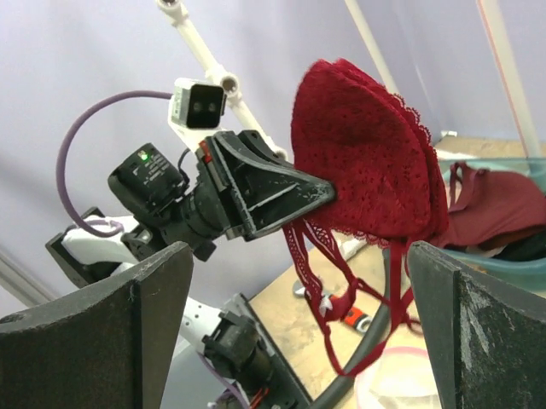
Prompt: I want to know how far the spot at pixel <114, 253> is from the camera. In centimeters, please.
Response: 52.2 cm.

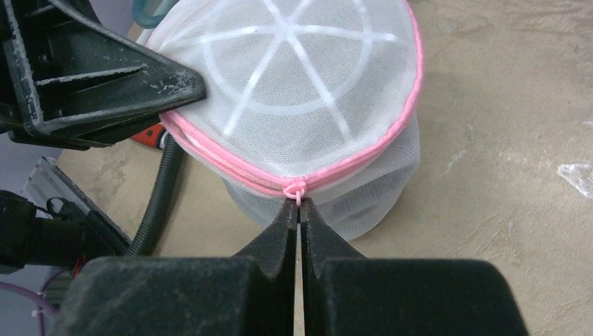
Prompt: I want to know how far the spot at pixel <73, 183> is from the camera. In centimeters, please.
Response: 55.4 cm.

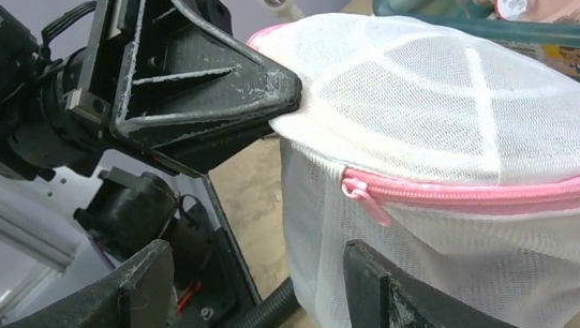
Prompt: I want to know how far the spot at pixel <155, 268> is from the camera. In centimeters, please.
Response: 12.0 cm.

